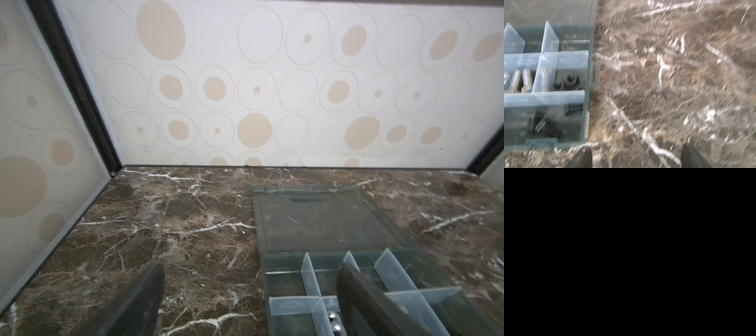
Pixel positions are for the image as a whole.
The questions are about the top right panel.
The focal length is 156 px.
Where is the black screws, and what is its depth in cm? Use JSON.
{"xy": [545, 126], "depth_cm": 23.8}
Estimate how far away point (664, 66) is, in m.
0.318
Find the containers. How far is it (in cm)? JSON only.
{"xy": [562, 95], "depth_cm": 23.5}
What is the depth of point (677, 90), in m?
0.296
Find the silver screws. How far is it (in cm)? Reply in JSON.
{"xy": [519, 80], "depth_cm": 27.5}
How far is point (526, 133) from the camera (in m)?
0.249
